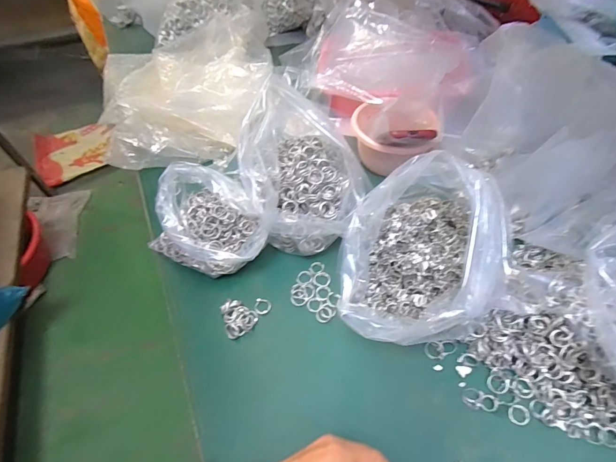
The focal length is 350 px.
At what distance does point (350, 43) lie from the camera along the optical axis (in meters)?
0.662

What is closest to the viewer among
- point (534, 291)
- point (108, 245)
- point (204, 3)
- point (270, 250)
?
point (534, 291)

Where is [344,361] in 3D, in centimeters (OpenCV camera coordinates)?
(4.4, 15.6, 41.3)

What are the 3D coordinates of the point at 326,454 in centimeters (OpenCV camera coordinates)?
(1.4, 17.2, 26.6)

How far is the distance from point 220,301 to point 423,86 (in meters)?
0.501

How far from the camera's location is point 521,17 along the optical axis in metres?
0.805

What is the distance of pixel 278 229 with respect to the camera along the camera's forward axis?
48.8 centimetres

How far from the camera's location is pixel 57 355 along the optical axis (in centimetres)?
120.4

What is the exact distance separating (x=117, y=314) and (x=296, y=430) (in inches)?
47.16

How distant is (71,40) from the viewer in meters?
2.076

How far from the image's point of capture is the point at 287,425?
1.232 ft

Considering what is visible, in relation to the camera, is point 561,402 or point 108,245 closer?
point 561,402

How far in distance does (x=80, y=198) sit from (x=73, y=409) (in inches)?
33.40

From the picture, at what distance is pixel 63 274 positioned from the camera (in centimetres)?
131.9

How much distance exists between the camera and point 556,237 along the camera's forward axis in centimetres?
50.2

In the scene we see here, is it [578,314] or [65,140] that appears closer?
[578,314]

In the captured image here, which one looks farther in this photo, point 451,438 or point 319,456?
point 451,438

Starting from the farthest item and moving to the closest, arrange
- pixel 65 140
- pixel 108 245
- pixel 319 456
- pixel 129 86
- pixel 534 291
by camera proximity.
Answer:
pixel 65 140 → pixel 108 245 → pixel 129 86 → pixel 534 291 → pixel 319 456

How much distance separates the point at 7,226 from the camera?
3.883ft

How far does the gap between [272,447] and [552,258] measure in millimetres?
447

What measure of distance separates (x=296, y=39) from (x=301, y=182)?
2.152ft

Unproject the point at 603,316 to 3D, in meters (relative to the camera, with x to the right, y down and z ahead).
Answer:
(0.290, 0.085, 0.330)

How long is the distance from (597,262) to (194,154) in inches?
23.36
